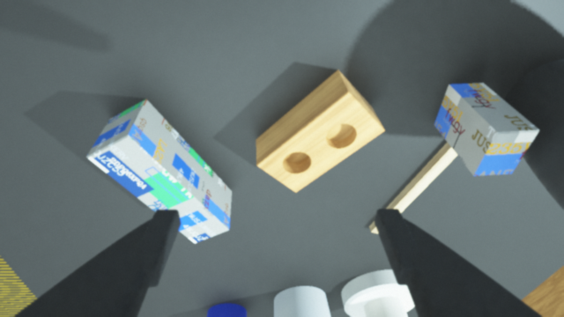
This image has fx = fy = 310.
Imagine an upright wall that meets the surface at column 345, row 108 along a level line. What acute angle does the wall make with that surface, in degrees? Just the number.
90

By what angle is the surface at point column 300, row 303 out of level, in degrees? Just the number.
86

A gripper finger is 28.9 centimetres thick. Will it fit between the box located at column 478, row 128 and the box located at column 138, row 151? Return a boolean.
false

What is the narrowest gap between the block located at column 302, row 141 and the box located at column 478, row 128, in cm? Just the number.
4.9

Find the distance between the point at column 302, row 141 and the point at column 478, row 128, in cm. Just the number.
10.1

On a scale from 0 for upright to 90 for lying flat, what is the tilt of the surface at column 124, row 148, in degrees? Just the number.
90

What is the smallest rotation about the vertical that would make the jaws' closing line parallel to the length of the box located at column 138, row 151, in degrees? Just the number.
63

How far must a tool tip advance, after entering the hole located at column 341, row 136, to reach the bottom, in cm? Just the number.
0.9

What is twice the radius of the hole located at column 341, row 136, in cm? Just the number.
1.9

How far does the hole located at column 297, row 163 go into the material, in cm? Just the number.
1.2

